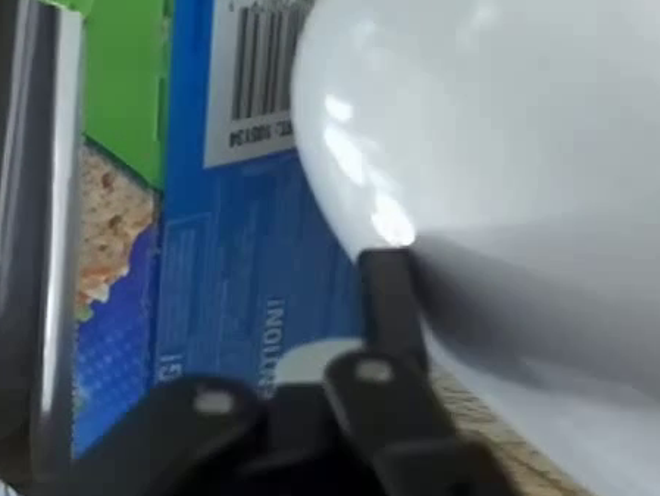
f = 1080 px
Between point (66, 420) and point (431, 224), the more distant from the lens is point (66, 420).
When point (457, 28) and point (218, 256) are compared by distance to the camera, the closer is point (457, 28).
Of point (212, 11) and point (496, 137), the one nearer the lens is point (496, 137).
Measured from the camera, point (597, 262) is 14 cm away.
